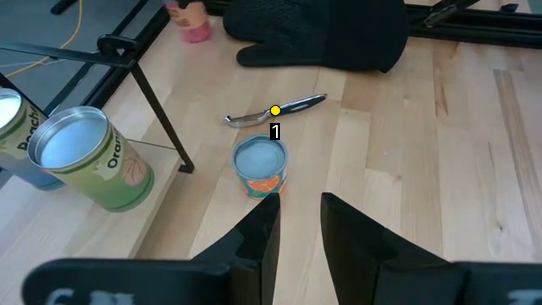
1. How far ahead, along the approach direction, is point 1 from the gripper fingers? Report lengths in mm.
approx. 315 millimetres
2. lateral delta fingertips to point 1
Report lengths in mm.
left by 8 millimetres
